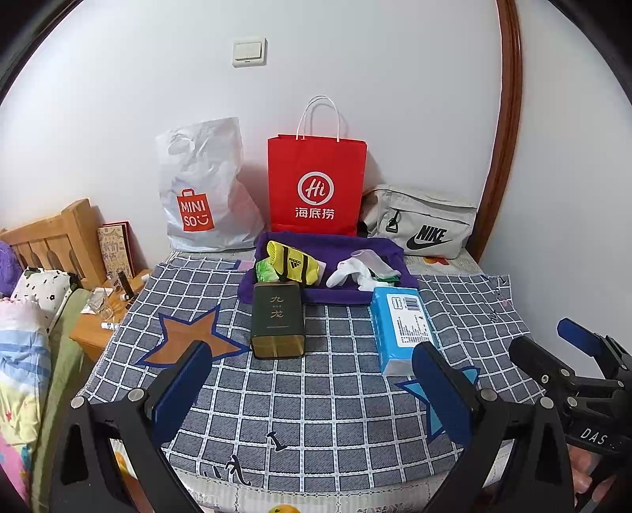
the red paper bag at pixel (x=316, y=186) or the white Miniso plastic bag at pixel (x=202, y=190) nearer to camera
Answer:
The white Miniso plastic bag.
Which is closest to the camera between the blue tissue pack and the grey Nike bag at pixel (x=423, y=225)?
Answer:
The blue tissue pack.
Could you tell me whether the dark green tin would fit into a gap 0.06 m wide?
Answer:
No.
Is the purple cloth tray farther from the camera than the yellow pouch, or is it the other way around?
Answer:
The purple cloth tray.
